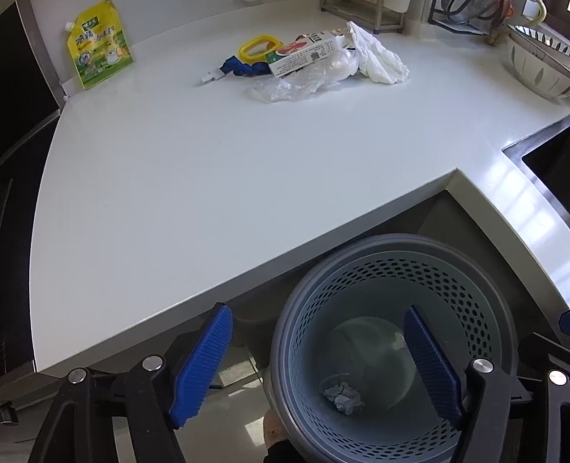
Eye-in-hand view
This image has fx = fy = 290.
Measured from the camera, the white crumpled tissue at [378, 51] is 33.9cm away.
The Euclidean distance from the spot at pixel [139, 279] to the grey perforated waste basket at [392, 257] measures 26.8cm.
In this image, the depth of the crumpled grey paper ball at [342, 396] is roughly 39.5cm.
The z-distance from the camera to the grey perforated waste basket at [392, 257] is 31.3cm.
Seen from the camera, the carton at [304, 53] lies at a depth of 32.7cm.
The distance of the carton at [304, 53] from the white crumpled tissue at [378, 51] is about 11.4cm.
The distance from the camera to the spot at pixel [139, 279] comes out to 21.6cm.
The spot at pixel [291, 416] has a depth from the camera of 21.8cm.
